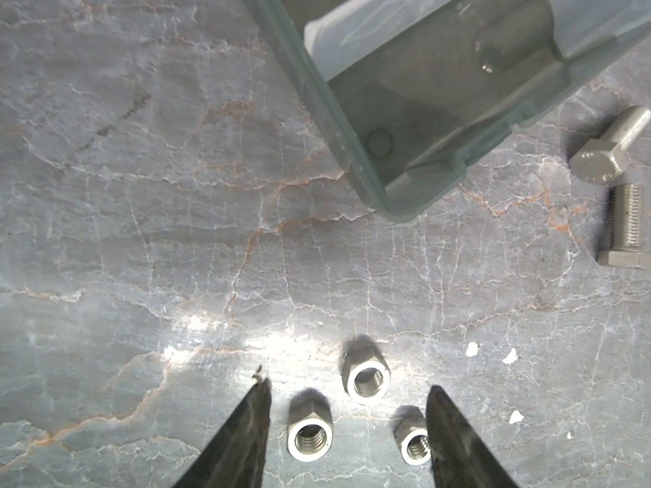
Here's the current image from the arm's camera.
the shiny silver hexagonal nut @ column 365, row 373 distance from lens ... 163 millimetres
the shiny silver hexagonal nut @ column 365, row 373 width (real) ... 25 millimetres
3D distance between the dark grey plastic organizer box @ column 419, row 65 and the shiny silver hexagonal nut @ column 365, row 373 ... 162 millimetres
